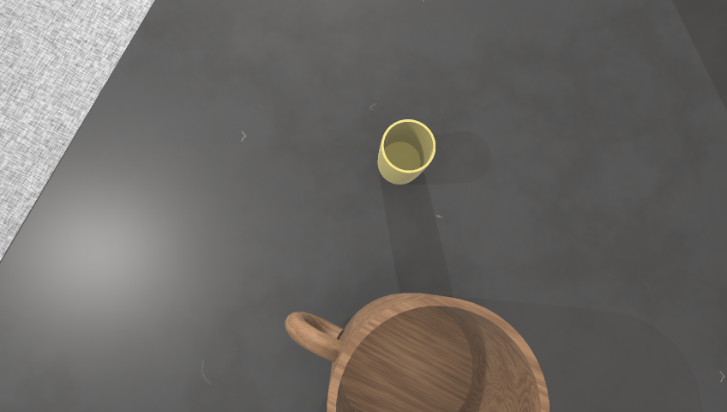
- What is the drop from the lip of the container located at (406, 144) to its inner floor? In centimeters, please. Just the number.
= 4.4
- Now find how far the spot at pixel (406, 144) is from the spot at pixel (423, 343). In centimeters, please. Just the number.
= 12.6
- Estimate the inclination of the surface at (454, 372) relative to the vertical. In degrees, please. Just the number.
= 90
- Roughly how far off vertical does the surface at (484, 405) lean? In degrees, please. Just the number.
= 1
